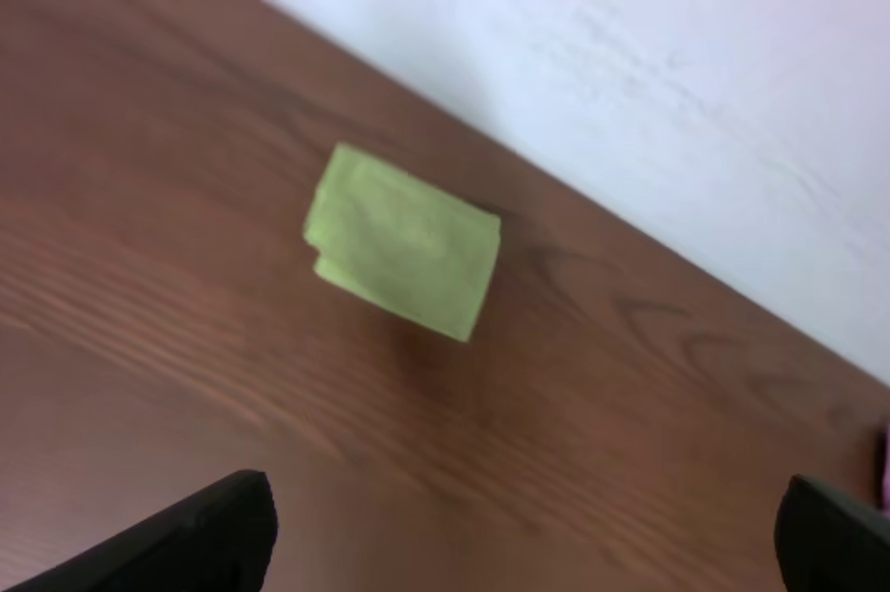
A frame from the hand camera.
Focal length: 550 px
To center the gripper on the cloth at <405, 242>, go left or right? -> left
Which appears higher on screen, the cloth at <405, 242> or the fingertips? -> the cloth at <405, 242>
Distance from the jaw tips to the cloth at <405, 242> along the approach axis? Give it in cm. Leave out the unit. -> 36.6
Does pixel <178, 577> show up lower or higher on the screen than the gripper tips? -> lower
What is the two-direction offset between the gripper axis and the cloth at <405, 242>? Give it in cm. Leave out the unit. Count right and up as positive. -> -9.7, -8.4
